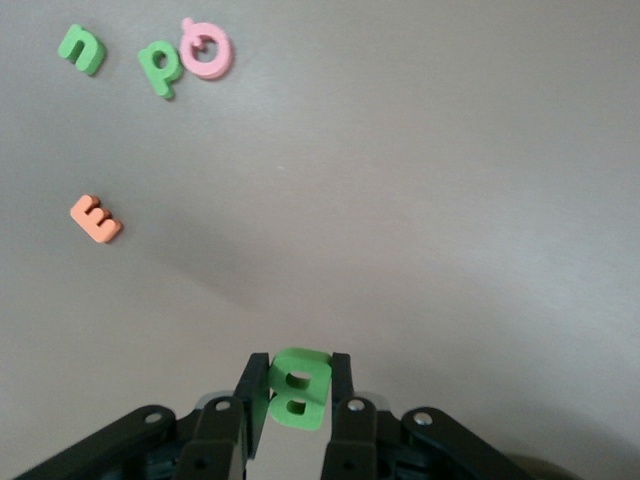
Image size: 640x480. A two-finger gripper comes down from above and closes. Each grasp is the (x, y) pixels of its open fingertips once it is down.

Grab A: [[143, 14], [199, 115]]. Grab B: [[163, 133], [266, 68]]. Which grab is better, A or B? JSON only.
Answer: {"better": "A", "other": "misses"}

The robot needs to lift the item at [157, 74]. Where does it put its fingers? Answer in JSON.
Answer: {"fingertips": [[166, 16], [211, 100]]}

